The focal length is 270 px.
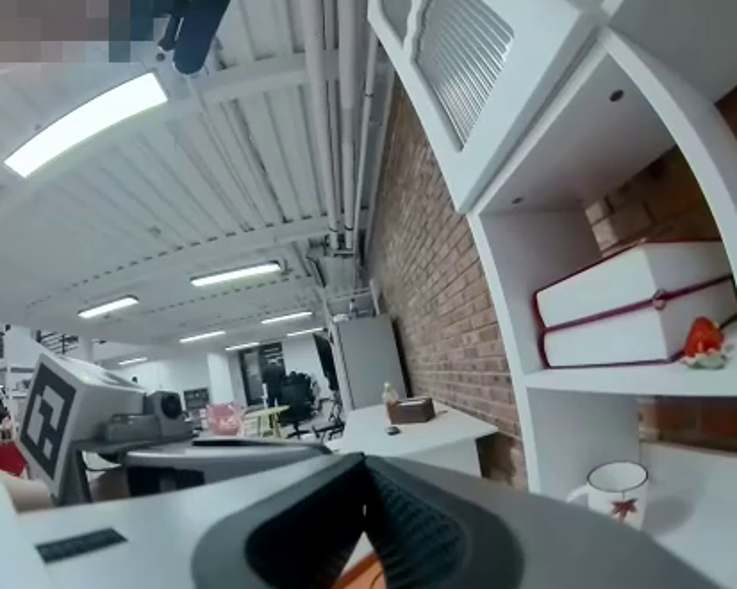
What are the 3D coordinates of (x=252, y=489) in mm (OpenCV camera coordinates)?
(-34, 57, 63)

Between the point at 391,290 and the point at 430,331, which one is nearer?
the point at 430,331

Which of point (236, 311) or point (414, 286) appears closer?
point (414, 286)

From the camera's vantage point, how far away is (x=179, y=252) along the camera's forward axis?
3.00m

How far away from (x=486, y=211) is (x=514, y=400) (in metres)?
0.73

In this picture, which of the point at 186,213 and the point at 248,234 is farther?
the point at 248,234

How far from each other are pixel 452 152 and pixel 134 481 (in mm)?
474

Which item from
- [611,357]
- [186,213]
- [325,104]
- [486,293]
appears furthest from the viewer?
[186,213]

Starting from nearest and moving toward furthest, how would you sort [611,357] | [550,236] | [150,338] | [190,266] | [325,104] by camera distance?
[611,357], [550,236], [325,104], [190,266], [150,338]

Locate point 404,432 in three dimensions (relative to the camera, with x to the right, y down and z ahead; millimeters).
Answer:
(160, 610, 1089)

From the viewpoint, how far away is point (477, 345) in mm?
1048

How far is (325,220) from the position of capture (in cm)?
320.4

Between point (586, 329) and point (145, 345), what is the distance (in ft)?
17.88

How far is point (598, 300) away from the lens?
225 millimetres

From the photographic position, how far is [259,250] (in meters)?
3.40

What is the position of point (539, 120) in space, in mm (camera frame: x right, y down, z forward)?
(162, -171, 215)

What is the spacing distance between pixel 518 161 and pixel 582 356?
0.23 meters

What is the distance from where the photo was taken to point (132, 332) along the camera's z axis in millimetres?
3744

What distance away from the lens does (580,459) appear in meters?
0.28

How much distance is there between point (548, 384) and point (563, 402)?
7.8cm

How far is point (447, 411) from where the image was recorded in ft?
4.28

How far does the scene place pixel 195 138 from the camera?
1.70 metres

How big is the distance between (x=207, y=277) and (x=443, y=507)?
12.064 ft
